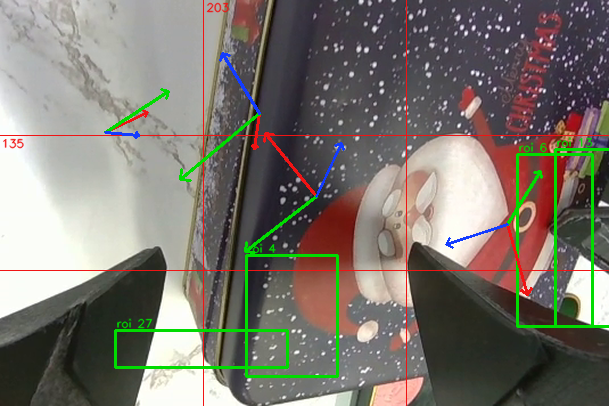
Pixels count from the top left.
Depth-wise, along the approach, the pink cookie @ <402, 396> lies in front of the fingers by 0.008 m.
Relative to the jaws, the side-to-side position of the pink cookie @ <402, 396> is 0.078 m right.
